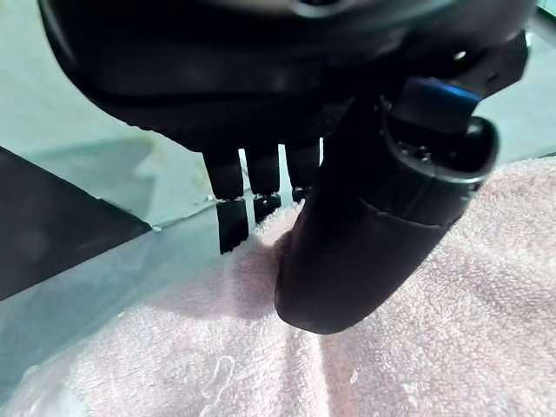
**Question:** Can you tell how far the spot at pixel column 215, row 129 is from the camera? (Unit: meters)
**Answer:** 0.067m.

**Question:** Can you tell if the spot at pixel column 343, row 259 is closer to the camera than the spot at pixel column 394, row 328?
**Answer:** Yes.

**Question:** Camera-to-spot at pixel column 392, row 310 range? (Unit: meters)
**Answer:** 0.093m.

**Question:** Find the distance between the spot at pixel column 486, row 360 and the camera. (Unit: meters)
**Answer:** 0.080m.

